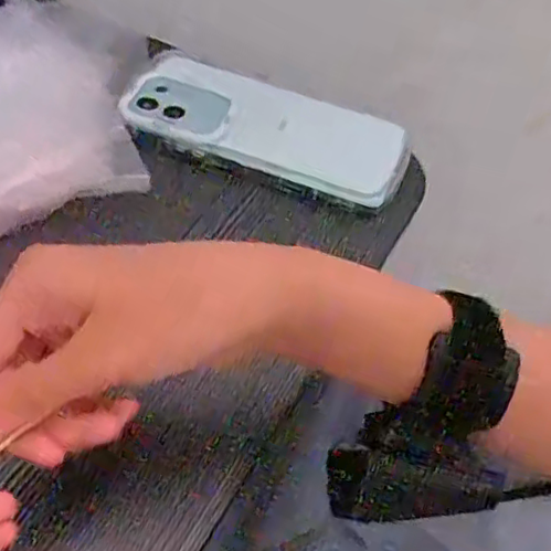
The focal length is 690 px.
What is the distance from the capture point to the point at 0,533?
0.208 m

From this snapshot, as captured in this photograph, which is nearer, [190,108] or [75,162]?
[75,162]

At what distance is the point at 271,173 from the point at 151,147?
69 mm

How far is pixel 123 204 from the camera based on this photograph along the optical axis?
0.367 metres

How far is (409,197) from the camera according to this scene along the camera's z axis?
15.81 inches

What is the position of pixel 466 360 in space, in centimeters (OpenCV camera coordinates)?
(7.2, 3.3, 26.7)

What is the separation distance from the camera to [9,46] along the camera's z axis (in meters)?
0.414

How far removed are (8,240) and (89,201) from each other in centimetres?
4.6

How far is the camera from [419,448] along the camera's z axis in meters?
0.278

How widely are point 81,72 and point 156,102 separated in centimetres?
4.9

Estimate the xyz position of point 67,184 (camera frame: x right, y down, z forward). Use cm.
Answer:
(-10.9, -4.7, 36.2)

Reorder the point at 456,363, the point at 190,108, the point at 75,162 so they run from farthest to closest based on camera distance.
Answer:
the point at 190,108
the point at 75,162
the point at 456,363

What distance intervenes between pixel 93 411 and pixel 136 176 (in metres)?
0.172

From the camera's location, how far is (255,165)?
1.325 ft

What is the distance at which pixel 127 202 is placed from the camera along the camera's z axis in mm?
369

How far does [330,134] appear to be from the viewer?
1.414 ft

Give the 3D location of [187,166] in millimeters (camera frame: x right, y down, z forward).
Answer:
(-50, -61, 397)

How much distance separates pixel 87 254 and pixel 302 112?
225 millimetres

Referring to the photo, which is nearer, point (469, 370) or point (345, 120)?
point (469, 370)

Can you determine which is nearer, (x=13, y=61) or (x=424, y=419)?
(x=424, y=419)

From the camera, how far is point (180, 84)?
0.431 metres

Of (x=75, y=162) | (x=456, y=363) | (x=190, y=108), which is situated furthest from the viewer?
(x=190, y=108)

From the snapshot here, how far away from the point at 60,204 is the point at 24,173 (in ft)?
0.089
